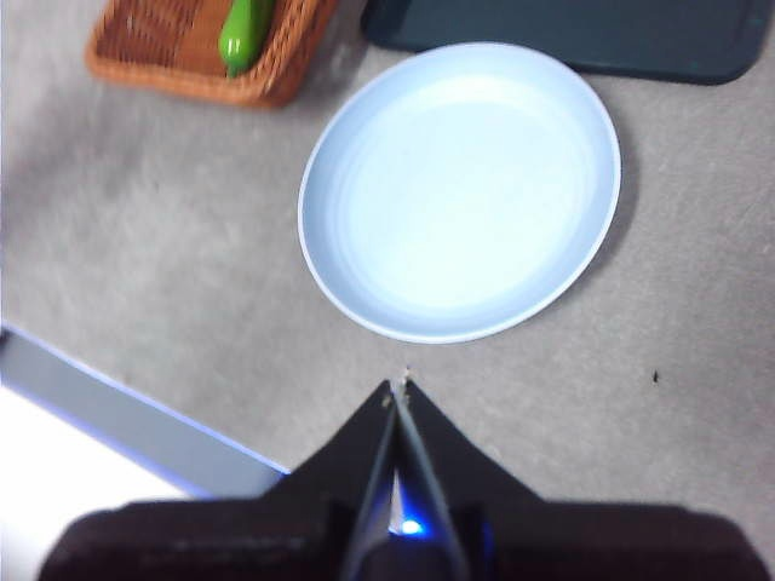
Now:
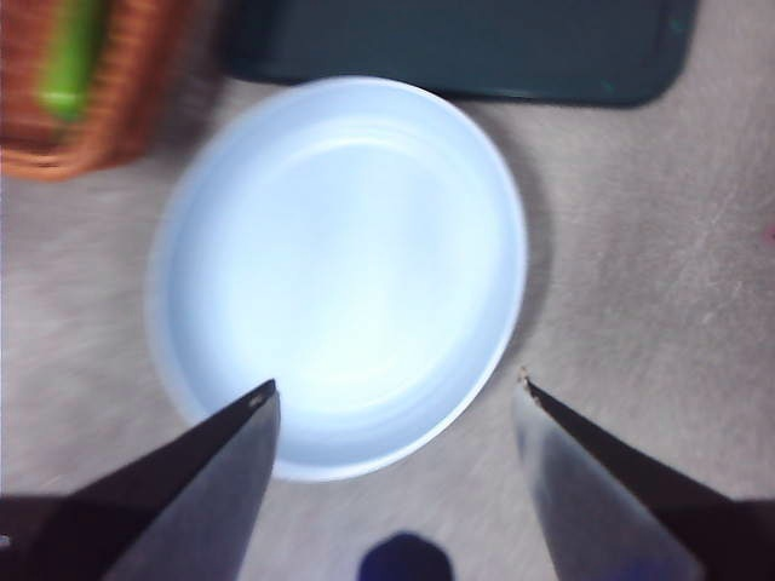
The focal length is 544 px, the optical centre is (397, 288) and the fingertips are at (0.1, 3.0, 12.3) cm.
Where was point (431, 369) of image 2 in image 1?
[525, 276]
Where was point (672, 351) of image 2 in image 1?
[734, 273]
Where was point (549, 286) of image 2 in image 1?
[633, 218]
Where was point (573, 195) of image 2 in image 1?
[659, 149]
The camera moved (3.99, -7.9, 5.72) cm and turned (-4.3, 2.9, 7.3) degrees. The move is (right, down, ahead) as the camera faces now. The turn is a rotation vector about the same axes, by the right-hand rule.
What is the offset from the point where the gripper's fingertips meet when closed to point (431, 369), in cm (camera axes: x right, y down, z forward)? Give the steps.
Match in image 1: (525, 276)
Lens distortion: small
Without the rotation = (525, 276) rotated by (4.3, -2.9, -7.3) degrees = (492, 221)
Shift in y = 221 − 369 = -148 px
Pixels from centre = 221 − 288 = -67 px
Depth = (focal length × move down − pixels from centre × move ahead) / shift = (544 × (-7.9) − (-67) × 5.72) / (-148) = (-4297.6 − (-383.24)) / (-148) = -3914.36 / (-148) = 26.4 cm
Right of the camera = (x − centre x) × depth / focal length = (431 − 397) × 26.4 / 544 = 1.6 cm
Down from the camera = (y − centre y) × depth / focal length = (369 − 288) × 26.4 / 544 = 3.9 cm
Offset = (right, down, depth) − fingertips = (1.6, 3.9, 26.4) − (0.1, 3.0, 12.3) = (1.5, 0.9, 14.1) cm
Would the fingertips close on that exact spot? no
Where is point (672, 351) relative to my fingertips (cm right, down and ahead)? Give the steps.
Match in image 1: (734, 273)
Lens distortion: small
Without the rotation = (734, 273) rotated by (4.3, -2.9, -7.3) degrees = (692, 193)
Shift in y = 193 − 351 = -158 px
Pixels from centre = 193 − 288 = -95 px
Depth = (focal length × move down − pixels from centre × move ahead) / shift = (544 × (-7.9) − (-95) × 5.72) / (-158) = (-4297.6 − (-543.4)) / (-158) = -3754.2 / (-158) = 23.8 cm
Right of the camera = (x − centre x) × depth / focal length = (672 − 397) × 23.8 / 544 = 12.0 cm
Down from the camera = (y − centre y) × depth / focal length = (351 − 288) × 23.8 / 544 = 2.8 cm
Offset = (right, down, depth) − fingertips = (12.0, 2.8, 23.8) − (0.1, 3.0, 12.3) = (11.9, -0.2, 11.5) cm
Would the fingertips close on that exact spot? no
